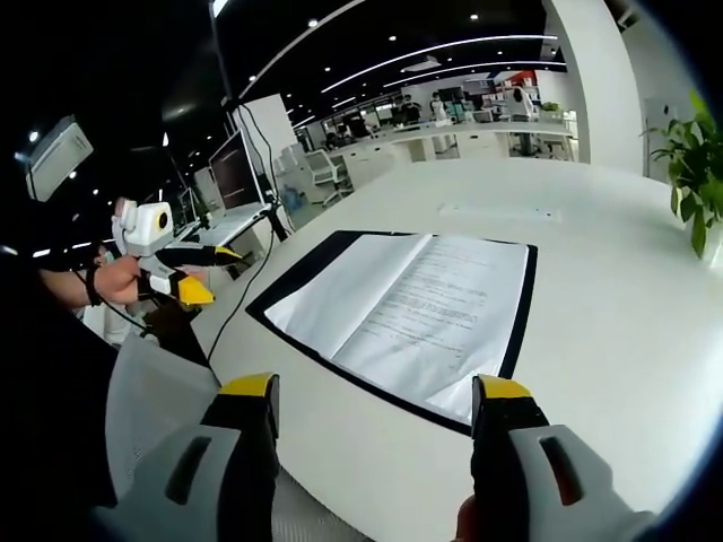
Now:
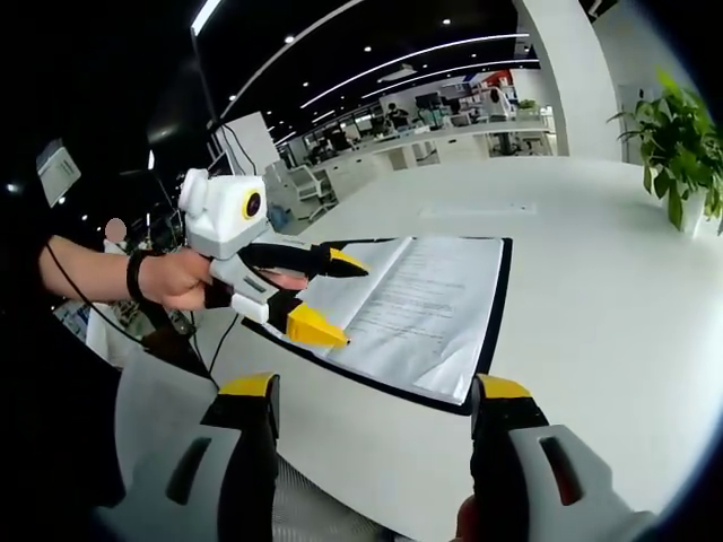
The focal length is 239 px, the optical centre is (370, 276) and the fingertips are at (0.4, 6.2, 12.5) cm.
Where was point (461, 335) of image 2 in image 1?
[481, 350]
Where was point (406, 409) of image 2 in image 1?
[415, 425]
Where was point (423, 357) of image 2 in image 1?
[439, 371]
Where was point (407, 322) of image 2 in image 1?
[424, 329]
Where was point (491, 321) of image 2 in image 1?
[513, 337]
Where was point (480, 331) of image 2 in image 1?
[501, 347]
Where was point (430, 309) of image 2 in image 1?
[450, 317]
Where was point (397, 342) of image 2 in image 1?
[411, 351]
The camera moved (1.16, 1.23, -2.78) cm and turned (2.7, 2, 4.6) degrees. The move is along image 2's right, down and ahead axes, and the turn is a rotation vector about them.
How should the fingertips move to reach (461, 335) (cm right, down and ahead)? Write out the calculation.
Match in image 1: (481, 350)
Lens distortion: too large to triangulate
Depth by eye ≈ 25.3 cm
Right of the camera ≈ 10.3 cm
Down from the camera ≈ 6.8 cm
Offset = (right, down, depth) - fingertips = (10.3, 6.8, 25.3) - (0.4, 6.2, 12.5) = (9.9, 0.6, 12.8) cm
Would closing now pinch that exact spot? no
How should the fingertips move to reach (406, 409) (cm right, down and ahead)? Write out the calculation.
Match in image 1: (415, 425)
Lens distortion: too large to triangulate
Depth by eye ≈ 21.7 cm
Right of the camera ≈ 3.6 cm
Down from the camera ≈ 13.7 cm
Offset = (right, down, depth) - fingertips = (3.6, 13.7, 21.7) - (0.4, 6.2, 12.5) = (3.2, 7.5, 9.2) cm
Would closing now pinch that exact spot? no
